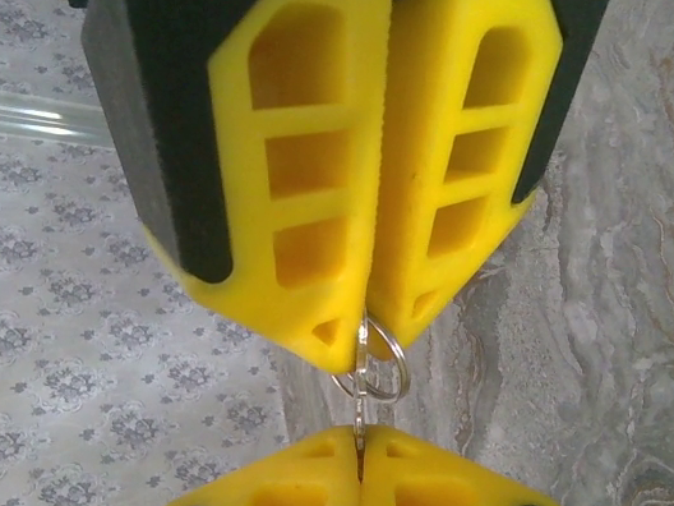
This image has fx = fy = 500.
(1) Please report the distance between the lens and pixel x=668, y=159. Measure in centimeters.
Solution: 22.2 cm
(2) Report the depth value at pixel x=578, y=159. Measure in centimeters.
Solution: 26.4 cm
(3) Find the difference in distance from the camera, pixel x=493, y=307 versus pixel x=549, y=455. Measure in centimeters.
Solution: 4.3 cm
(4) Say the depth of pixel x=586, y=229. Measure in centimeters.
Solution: 25.7 cm
